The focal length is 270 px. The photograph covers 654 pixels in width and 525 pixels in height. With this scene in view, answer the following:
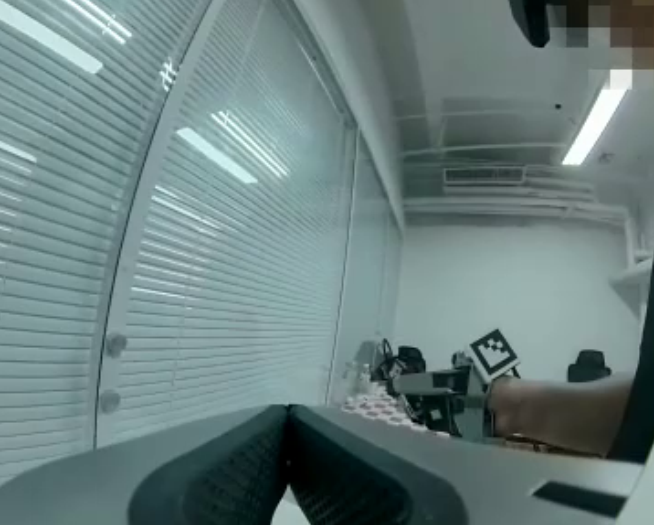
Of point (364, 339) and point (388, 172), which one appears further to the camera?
point (388, 172)

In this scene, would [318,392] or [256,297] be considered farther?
[318,392]

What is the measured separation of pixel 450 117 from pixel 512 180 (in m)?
1.42

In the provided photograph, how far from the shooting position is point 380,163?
2499mm

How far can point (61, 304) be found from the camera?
30.7 centimetres

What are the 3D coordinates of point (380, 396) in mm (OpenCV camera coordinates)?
(450, 1058, 2070)

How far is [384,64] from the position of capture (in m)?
2.75

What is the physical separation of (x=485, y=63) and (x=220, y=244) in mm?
3456

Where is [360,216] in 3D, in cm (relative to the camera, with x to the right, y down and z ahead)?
(23.8, -31.9, 192.3)

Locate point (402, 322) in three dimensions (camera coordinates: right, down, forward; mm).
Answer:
(1129, 880, 3999)

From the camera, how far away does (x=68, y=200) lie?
315 millimetres

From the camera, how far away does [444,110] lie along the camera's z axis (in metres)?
3.27

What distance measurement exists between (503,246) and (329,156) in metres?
3.75

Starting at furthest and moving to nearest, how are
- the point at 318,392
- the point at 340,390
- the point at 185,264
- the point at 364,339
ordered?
the point at 364,339, the point at 340,390, the point at 318,392, the point at 185,264

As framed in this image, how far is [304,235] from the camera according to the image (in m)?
1.11

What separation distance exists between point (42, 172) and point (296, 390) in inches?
43.14

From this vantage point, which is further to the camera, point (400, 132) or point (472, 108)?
point (400, 132)

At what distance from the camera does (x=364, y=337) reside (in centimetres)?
216.1

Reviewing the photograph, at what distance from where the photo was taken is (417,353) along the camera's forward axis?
3.62m

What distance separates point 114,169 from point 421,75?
3.47 metres

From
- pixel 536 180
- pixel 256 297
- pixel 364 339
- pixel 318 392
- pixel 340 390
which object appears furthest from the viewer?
pixel 536 180

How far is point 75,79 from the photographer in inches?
11.60

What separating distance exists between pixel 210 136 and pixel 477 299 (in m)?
4.18
